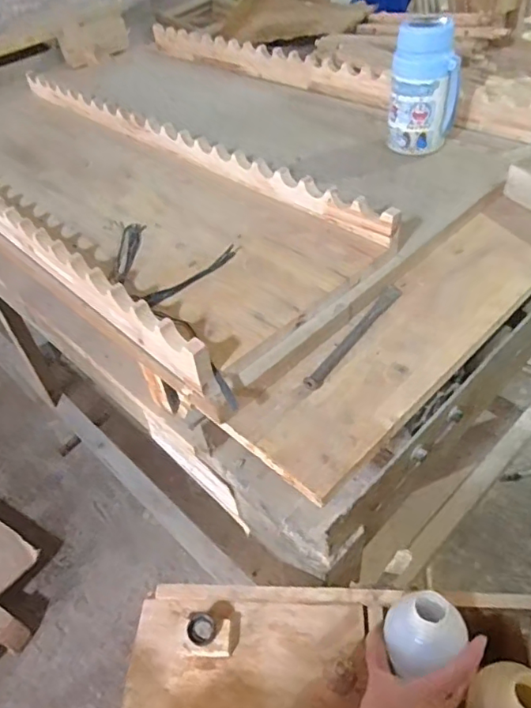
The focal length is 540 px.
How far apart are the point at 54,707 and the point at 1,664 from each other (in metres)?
0.161

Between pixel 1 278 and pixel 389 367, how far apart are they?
2.806 ft

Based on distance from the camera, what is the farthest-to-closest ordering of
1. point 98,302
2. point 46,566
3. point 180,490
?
point 180,490, point 46,566, point 98,302

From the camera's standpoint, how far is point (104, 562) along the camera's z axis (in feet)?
4.838

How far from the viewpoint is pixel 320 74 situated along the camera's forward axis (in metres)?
1.166

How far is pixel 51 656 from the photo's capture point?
4.295 ft

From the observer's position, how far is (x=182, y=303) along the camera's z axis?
68.9 cm

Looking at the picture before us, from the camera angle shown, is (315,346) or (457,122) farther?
(457,122)

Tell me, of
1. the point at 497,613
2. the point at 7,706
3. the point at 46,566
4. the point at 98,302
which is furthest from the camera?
the point at 46,566

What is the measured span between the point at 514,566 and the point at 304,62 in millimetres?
1300

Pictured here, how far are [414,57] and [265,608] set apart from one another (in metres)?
0.823

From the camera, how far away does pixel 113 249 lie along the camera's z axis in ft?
2.606

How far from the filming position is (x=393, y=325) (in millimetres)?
693

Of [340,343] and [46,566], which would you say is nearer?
[340,343]

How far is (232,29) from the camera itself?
4.893 ft

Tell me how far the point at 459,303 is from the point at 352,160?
1.283ft

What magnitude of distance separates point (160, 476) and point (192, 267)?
3.704 feet

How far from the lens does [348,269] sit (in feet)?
2.336

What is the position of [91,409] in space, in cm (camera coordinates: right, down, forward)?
(-61.3, 19.6, 189.9)

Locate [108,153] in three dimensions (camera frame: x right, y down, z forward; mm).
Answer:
(-294, -375, 1010)

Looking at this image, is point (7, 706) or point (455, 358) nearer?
point (455, 358)

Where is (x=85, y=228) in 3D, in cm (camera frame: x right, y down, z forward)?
(-28.2, -19.6, 84.5)

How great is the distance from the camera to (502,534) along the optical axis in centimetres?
141.9
